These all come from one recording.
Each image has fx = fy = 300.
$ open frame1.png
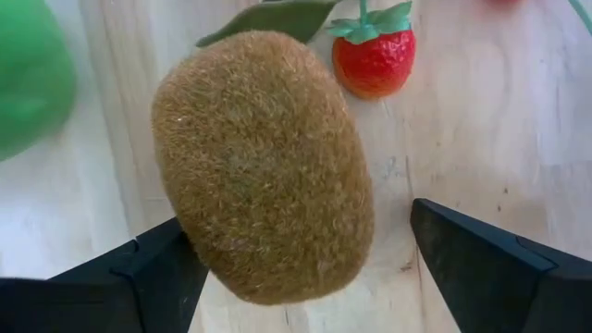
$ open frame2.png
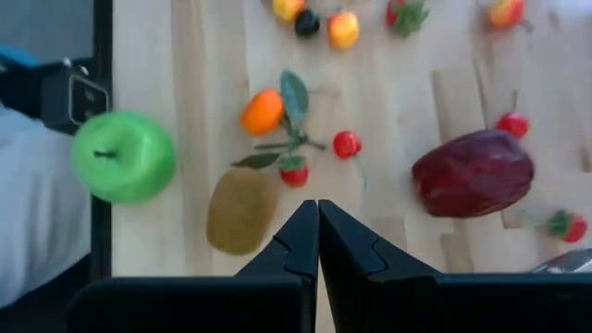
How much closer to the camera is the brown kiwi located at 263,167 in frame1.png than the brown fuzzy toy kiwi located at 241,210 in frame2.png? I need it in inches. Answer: 6.4
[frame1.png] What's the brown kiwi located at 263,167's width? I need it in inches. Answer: 1.9
